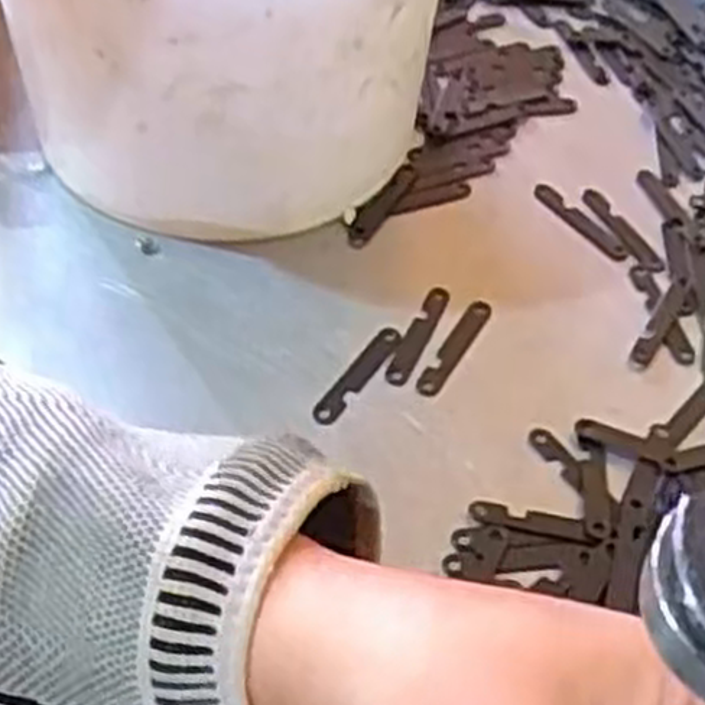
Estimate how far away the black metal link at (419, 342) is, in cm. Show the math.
Edge pixels: (440, 287), (390, 385)
True size ≈ 4.1 cm
Apparent size = sqrt((440 - 390)^2 + (385 - 287)^2) = 110 px
Focal length ≈ 1140 px
Distance = focal length * true size / apparent size = 1140 * 4.1 / 110 = 42.5 cm
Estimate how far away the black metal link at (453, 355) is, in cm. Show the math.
Edge pixels: (485, 303), (421, 396)
True size ≈ 4.2 cm
Apparent size = sqrt((485 - 421)^2 + (396 - 303)^2) = 113 px
Distance = focal length * true size / apparent size = 1140 * 4.2 / 113 = 42.4 cm
